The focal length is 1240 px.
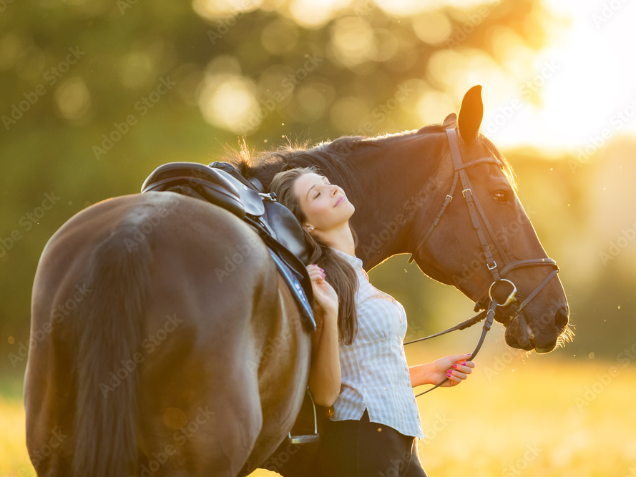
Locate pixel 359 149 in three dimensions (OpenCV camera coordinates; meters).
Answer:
(0.25, -0.53, 7.39)

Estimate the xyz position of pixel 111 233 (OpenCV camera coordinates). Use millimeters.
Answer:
(-594, -14, 3576)

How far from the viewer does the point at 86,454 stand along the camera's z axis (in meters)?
3.28

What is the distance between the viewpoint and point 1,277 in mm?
28117

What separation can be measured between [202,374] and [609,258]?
163ft

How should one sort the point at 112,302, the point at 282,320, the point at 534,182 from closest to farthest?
the point at 112,302 → the point at 282,320 → the point at 534,182

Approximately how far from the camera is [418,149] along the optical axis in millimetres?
7553

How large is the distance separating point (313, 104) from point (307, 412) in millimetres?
36685

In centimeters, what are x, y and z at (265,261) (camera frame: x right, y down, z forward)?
(-18, 8, 424)

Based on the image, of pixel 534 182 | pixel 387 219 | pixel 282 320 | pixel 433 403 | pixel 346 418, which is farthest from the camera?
pixel 534 182

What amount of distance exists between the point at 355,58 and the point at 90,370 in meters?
40.5

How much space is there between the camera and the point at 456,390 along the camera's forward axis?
2552cm

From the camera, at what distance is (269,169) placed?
668 cm

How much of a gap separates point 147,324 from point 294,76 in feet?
122

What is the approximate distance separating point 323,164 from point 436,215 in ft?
2.76

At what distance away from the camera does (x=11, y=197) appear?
28444 mm

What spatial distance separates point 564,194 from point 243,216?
134 feet

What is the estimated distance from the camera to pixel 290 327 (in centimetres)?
463

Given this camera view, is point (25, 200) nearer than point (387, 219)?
No

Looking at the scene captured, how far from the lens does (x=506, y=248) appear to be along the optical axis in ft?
24.1

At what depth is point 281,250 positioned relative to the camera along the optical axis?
4.93m

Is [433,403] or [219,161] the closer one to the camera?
[219,161]

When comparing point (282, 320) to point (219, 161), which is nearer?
point (282, 320)
